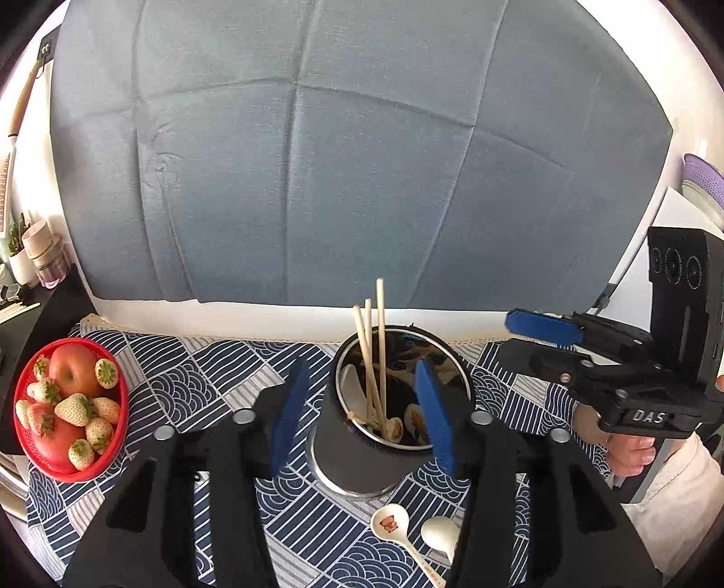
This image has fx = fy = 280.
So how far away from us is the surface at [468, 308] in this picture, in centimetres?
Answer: Depth: 49.6 cm.
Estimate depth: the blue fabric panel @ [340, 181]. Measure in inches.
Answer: It's about 11.8 in away.
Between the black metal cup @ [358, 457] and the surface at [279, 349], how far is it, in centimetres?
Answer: My estimate is 22.7 cm.
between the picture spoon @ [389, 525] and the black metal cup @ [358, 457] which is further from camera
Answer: The more distant is the picture spoon.
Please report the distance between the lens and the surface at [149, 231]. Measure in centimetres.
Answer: Around 29.0 cm.
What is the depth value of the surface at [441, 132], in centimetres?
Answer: It's about 27.4 cm away.
